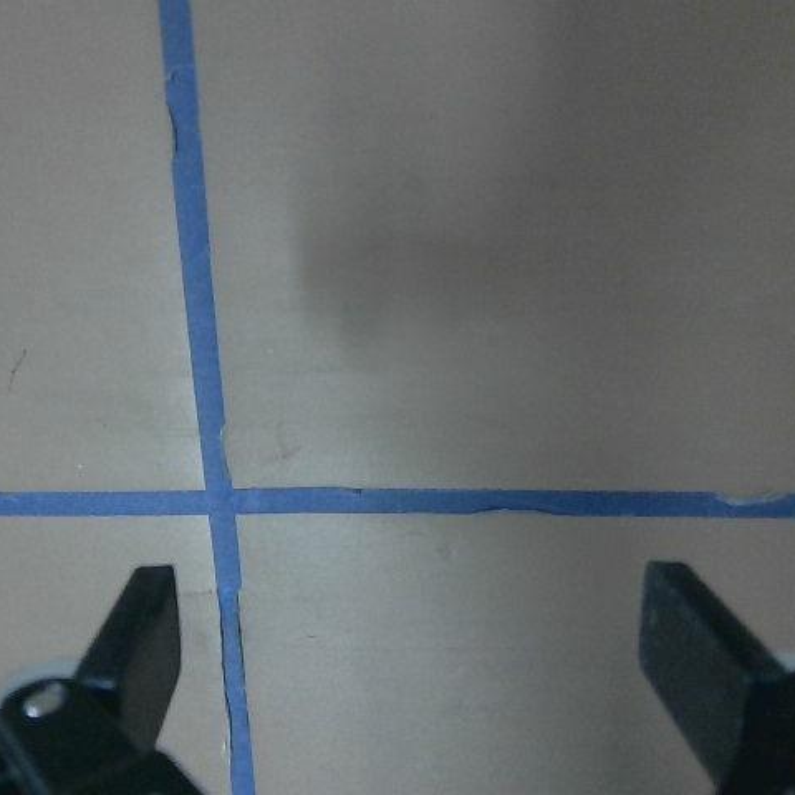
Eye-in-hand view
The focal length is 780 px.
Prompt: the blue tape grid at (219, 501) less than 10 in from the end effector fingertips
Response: Yes.

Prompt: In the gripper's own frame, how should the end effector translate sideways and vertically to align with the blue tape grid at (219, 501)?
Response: 2.5 in to the left, then 1.0 in down.

